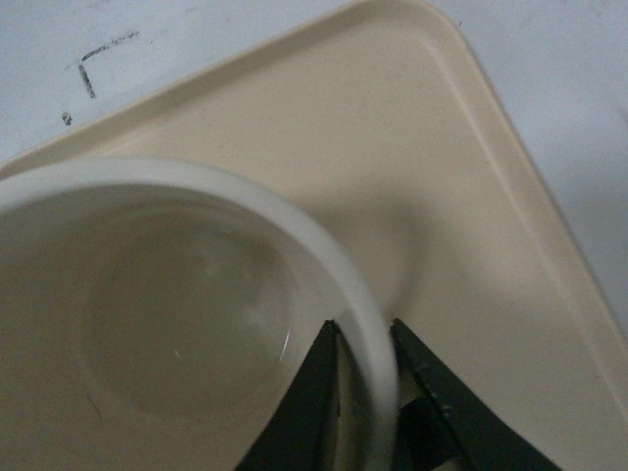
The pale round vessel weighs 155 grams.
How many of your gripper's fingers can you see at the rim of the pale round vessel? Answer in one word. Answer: Two
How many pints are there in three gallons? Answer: 24 pints
What distance separates point <485, 109> from the camera? Answer in cm. No need to be exact. Digits only. Answer: 17
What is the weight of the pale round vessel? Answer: The pale round vessel weighs 155 grams.
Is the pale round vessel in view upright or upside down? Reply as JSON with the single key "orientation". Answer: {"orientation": "upright"}
Point <359, 315> further away than point <599, 319>? Return a boolean. Answer: False
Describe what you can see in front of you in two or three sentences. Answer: A pale, round-rimmed vessel is seen from above, with my dark gripper fingers on either side of its rim. Behind it is a beige tray with rounded corners and a raised edge. The tray rests on a light surface that has a few dark marks on it.
In terms of distance from the camera, by what margin does the point at <411, 147> exceed the mug at <187, 294>? Answer in cm. No need to be exact. Digits only. Answer: 3
